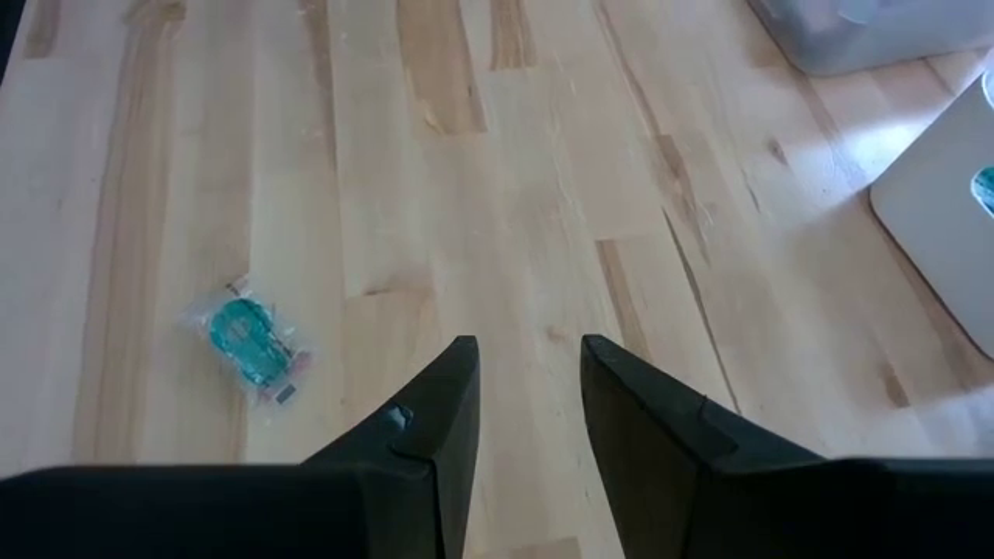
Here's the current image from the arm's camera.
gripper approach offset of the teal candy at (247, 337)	0.106 m
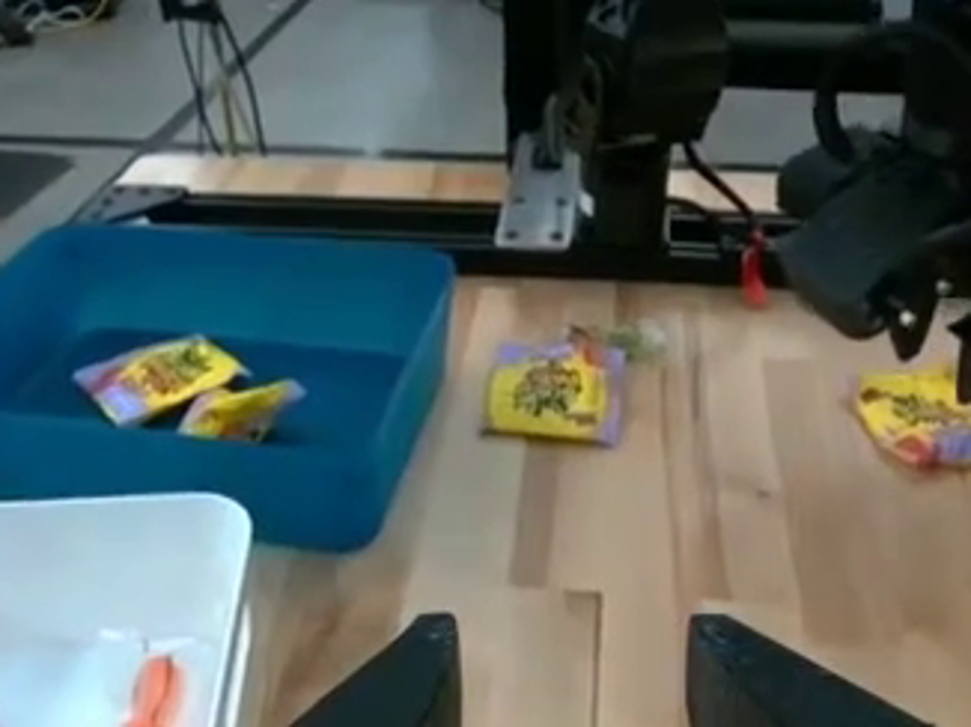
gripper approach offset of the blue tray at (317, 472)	0.301 m
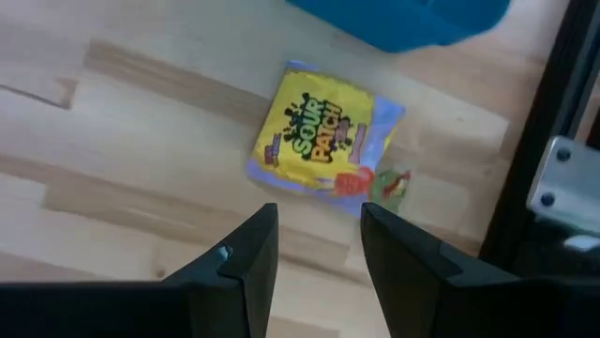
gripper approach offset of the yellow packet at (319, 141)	0.078 m
